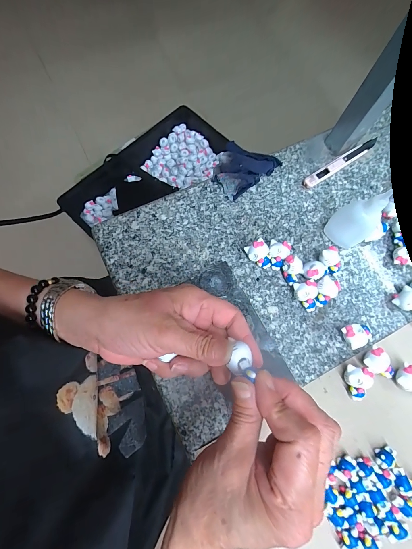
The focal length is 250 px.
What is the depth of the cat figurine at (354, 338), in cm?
28.7
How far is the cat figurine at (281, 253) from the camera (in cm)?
30.9
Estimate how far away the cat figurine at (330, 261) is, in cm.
31.0
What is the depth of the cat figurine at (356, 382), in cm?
27.2
